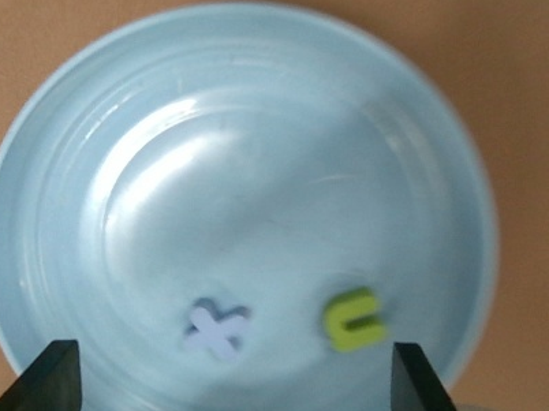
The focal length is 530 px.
the blue plate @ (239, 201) along-axis offset from fingertips: 0.062 m
up-down alignment to the blue plate, tool frame: 0.045 m up
